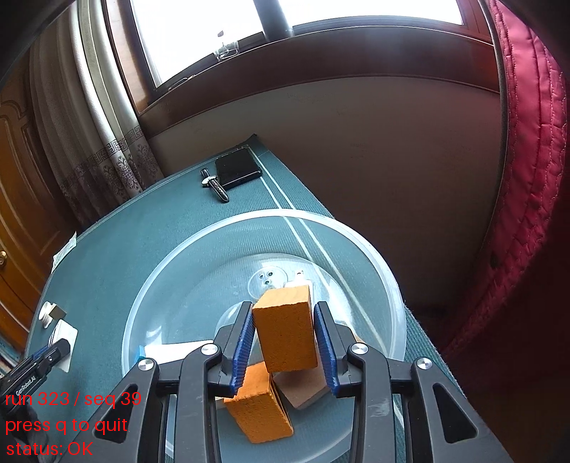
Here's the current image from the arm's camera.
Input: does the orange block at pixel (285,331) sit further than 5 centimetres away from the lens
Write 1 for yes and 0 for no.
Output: 1
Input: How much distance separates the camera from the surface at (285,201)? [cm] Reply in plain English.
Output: The surface at (285,201) sits about 28 centimetres away.
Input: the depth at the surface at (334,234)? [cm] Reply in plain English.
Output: That's 18 centimetres.
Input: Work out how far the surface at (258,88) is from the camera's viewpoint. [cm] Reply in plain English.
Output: 40 centimetres from the camera.
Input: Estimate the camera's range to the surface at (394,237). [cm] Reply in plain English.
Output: Approximately 56 centimetres.
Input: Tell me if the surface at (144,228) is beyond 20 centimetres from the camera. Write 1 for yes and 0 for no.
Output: 1
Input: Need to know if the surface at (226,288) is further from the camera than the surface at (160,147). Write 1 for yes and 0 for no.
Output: 0
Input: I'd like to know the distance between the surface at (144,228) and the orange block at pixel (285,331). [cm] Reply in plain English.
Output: Around 36 centimetres, point to point.
